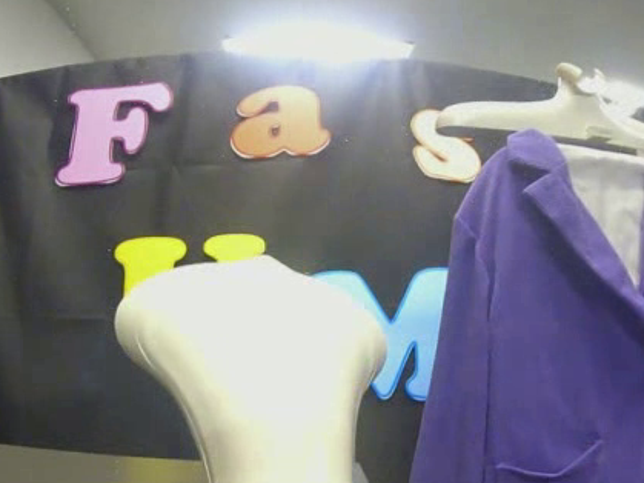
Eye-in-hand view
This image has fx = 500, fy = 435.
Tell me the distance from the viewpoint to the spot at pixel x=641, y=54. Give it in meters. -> Roughly 2.504 meters
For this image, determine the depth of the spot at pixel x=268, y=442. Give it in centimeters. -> Roughly 11.4 centimeters
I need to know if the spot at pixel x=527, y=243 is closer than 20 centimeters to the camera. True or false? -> False
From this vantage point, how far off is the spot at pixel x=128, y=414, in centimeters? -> Roughly 87.1 centimeters
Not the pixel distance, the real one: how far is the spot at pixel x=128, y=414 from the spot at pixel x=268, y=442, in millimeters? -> Roughly 898 millimeters
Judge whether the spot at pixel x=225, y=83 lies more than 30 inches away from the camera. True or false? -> True
